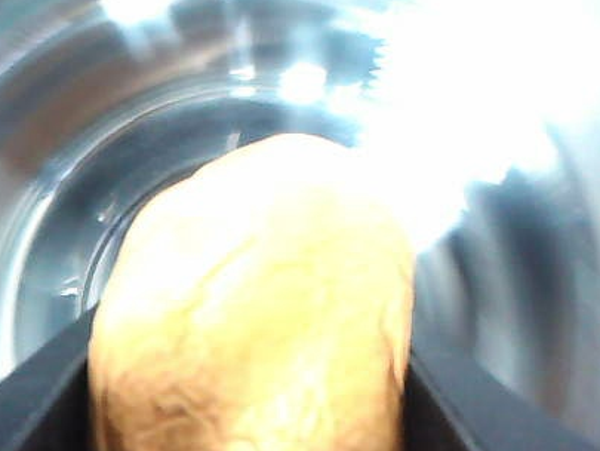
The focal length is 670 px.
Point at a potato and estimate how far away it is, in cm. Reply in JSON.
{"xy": [248, 350], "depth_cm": 8.8}
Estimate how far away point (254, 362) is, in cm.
8.8
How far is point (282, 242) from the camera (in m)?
0.093
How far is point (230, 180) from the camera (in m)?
0.101
